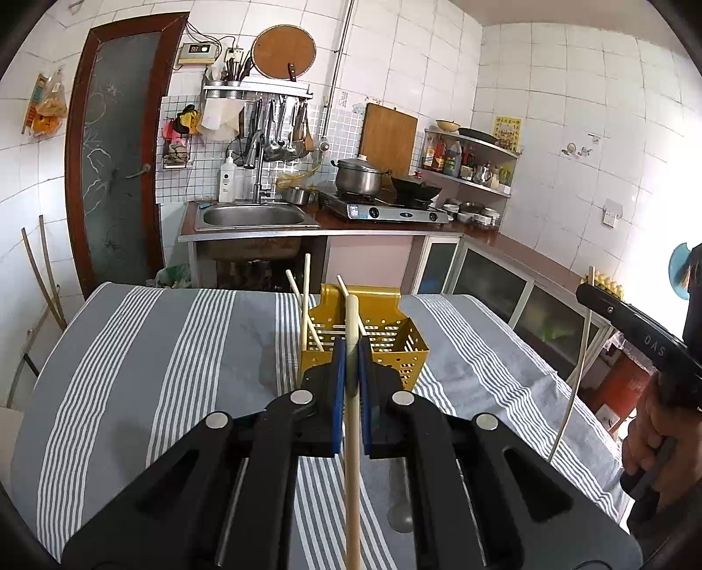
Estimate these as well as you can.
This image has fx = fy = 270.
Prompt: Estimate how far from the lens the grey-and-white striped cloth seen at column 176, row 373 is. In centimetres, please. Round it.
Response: The grey-and-white striped cloth seen at column 176, row 373 sits about 33 cm away.

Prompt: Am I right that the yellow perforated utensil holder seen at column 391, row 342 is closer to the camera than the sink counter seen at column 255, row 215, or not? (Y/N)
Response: Y

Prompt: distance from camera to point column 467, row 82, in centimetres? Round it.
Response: 170 cm.

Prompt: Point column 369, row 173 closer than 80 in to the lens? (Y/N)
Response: Y

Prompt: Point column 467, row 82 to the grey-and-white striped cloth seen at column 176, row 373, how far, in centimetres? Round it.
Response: Approximately 262 cm.

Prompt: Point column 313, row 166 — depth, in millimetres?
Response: 1480 mm, roughly.

